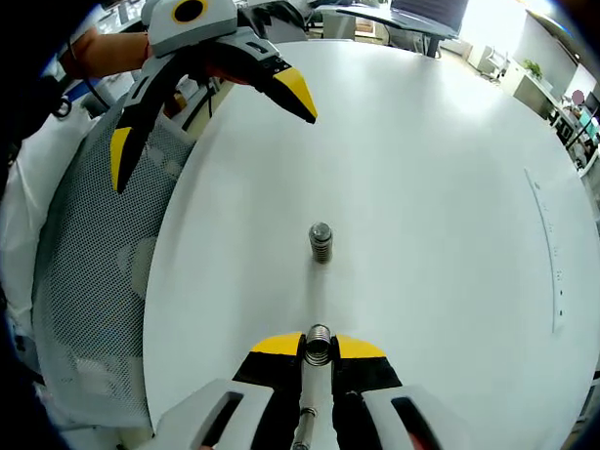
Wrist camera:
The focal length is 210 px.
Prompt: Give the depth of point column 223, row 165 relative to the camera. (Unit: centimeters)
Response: Roughly 24.1 centimeters.

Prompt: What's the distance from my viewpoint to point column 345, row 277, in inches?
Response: It's roughly 6.8 inches from the lens.

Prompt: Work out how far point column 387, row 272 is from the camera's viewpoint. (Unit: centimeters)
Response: Looks like 16.9 centimeters.

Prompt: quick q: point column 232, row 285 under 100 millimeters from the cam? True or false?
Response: False

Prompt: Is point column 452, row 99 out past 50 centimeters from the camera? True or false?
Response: False

